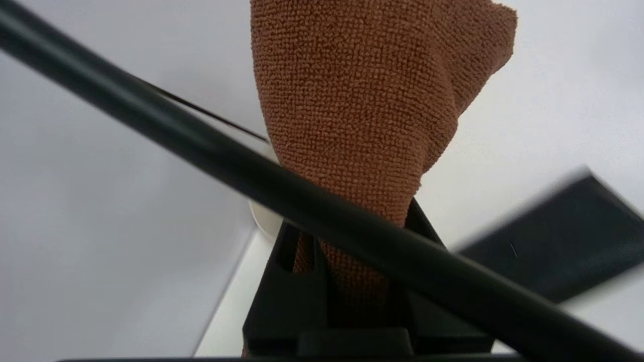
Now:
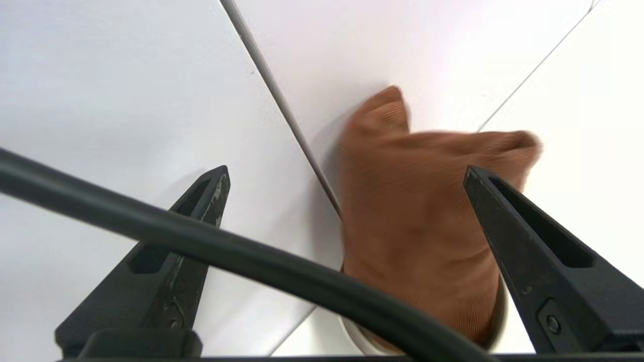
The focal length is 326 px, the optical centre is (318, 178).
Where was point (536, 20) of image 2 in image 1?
out of view
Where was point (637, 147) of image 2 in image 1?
out of view
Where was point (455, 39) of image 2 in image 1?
out of view
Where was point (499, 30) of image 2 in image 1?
out of view
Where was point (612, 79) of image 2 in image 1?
out of view
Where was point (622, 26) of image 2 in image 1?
out of view
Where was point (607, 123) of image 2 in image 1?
out of view
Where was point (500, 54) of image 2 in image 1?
out of view
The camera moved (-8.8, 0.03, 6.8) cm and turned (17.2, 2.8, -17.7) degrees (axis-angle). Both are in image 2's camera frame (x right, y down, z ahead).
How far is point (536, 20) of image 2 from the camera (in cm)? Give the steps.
In image 1: out of view, so can't triangulate
Depth by eye ≈ 29.7 cm
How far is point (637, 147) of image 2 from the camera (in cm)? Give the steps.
In image 1: out of view, so can't triangulate
Depth by eye ≈ 28.3 cm
